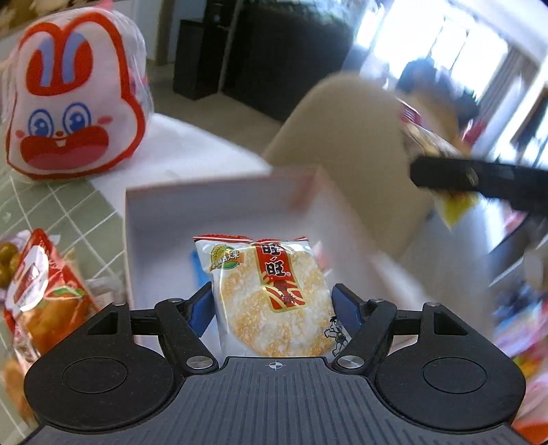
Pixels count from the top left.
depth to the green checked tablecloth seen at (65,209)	0.218 m.
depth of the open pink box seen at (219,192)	0.225 m.
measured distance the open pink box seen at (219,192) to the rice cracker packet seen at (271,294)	0.126 m.
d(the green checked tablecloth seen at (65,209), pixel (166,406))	0.282 m.
